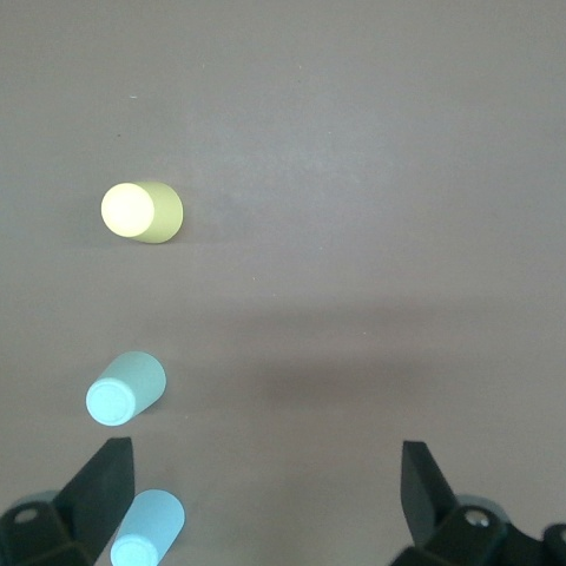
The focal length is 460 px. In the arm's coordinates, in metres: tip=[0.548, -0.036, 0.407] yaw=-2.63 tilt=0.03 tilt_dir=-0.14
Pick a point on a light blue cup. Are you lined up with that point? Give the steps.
Light blue cup: at (132, 382)
Spot straight below the gripper: (298, 300)
Error right in the image ≈ -0.189 m
Error up in the image ≈ -0.085 m
Image right, in the arm's axes = (cos(yaw), sin(yaw)) = (cos(-2.63), sin(-2.63)) = (-0.872, -0.490)
Image up, in the arm's axes = (-sin(yaw), cos(yaw)) = (0.490, -0.872)
Move = error right · image right + error up · image up = -0.189 · (-0.872, -0.490) + (-0.085) · (0.490, -0.872) = (0.123, 0.167) m
New position = tip + move = (0.548, -0.036) + (0.123, 0.167) = (0.671, 0.131) m
Length of the move = √(0.123² + 0.167²) = 0.207 m
Lined up (within 0.02 m)? 0.207 ≥ 0.02, so no
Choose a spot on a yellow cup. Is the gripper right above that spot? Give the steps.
Yellow cup: at (143, 211)
Spot straight below the gripper: (298, 300)
Error right in the image ≈ -0.161 m
Error up in the image ≈ 0.106 m
Image right, in the arm's axes = (cos(yaw), sin(yaw)) = (cos(-2.63), sin(-2.63)) = (-0.872, -0.490)
Image up, in the arm's axes = (-sin(yaw), cos(yaw)) = (0.490, -0.872)
Move = error right · image right + error up · image up = -0.161 · (-0.872, -0.490) + 0.106 · (0.490, -0.872) = (0.192, -0.014) m
New position = tip + move = (0.548, -0.036) + (0.192, -0.014) = (0.740, -0.050) m
Length of the move = √(0.192² + (-0.014)²) = 0.193 m
Lined up (within 0.02 m)? 0.193 ≥ 0.02, so no
